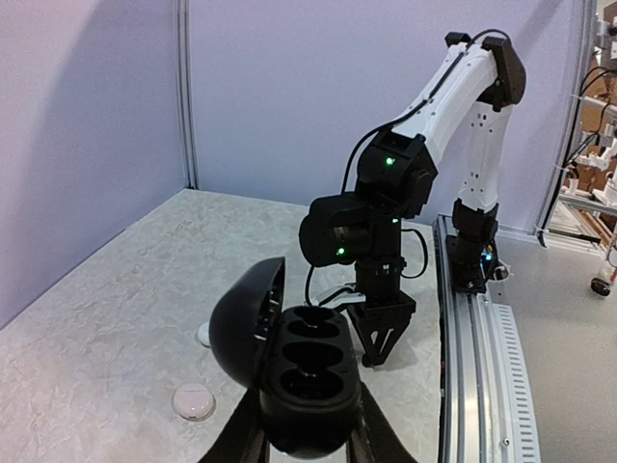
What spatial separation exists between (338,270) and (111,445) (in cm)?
47.1

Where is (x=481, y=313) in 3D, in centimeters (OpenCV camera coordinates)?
(30.3, 14.9, 49.8)

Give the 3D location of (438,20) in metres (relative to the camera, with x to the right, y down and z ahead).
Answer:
(0.297, -0.464, 0.595)

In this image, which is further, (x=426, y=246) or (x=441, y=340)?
(x=426, y=246)

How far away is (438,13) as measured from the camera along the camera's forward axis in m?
0.587

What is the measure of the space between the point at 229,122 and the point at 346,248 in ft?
2.198

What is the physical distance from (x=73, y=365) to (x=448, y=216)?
2.869 ft

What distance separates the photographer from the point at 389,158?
340 millimetres

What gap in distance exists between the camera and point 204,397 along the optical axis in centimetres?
34.6

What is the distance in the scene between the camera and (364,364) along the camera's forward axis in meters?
0.415

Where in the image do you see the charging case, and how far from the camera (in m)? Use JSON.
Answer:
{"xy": [308, 387], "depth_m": 0.077}

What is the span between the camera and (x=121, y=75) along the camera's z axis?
620mm

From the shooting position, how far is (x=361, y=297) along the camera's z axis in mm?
384

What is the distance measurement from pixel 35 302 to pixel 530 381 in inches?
33.75

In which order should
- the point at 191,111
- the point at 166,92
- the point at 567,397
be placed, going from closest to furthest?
the point at 567,397 → the point at 166,92 → the point at 191,111

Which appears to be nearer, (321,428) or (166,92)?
(321,428)

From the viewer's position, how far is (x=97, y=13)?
1.622 feet

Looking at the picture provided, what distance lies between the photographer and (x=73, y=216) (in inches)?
22.45
